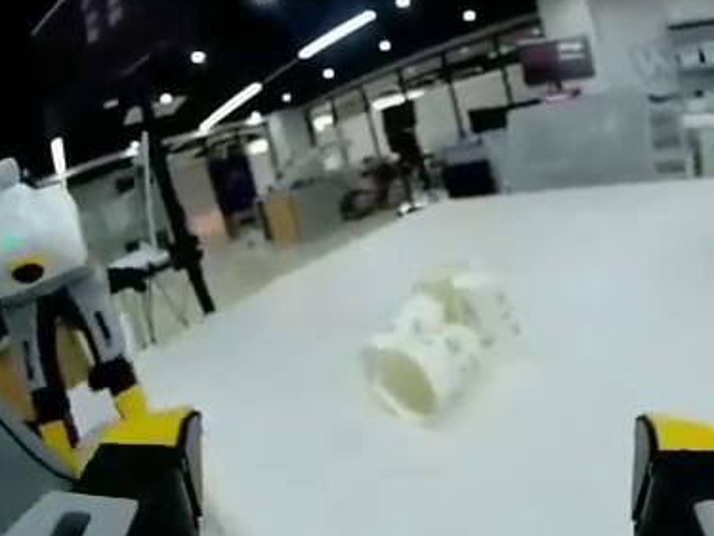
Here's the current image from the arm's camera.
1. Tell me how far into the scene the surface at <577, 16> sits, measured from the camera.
~12.3 feet
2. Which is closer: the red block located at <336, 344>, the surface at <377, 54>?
not in frame
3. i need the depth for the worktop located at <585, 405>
~0.9 feet
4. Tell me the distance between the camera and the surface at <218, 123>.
~18.7 feet
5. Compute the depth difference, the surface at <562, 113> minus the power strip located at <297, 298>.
can't see any power strip
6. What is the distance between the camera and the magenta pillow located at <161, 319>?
no magenta pillow in view
